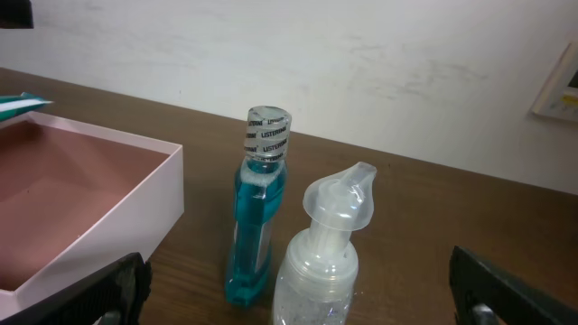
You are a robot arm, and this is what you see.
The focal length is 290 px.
In this image, the silvery green tube located at column 24, row 103 sits on the gripper's left.
For the fingertips to be even with the silvery green tube located at column 24, row 103, the arm must advance 7.8 inches.
Right now, the mouthwash bottle located at column 262, row 172 is 4.7 inches from the gripper tips.
